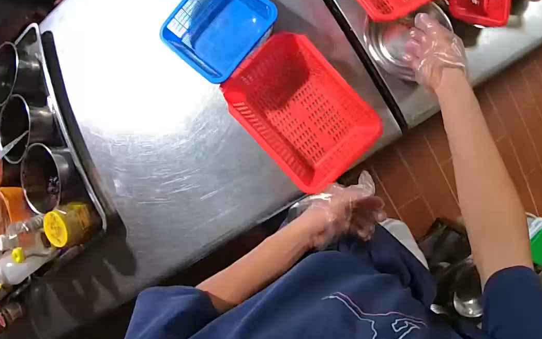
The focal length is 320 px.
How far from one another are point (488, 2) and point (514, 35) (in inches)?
4.47

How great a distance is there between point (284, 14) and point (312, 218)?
0.454m

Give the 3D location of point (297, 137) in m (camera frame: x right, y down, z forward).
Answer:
(0.053, -0.063, 0.631)

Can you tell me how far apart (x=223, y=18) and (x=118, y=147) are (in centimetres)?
36.5

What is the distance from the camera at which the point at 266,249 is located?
0.459 m

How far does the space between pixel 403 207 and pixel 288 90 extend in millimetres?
1055

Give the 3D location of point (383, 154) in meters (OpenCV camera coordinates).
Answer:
(0.519, -0.066, 1.399)

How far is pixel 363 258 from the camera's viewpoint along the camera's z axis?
467mm

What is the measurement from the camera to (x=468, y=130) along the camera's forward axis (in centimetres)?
34.9

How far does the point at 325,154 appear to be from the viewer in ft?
2.059

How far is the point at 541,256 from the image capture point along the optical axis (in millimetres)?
949

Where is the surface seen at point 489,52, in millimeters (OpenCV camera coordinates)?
(502, -276, 577)

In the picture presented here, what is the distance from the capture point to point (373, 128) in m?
0.543

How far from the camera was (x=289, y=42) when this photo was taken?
1.929ft

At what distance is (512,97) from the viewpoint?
1.386m

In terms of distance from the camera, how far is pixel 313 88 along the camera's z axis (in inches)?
24.39
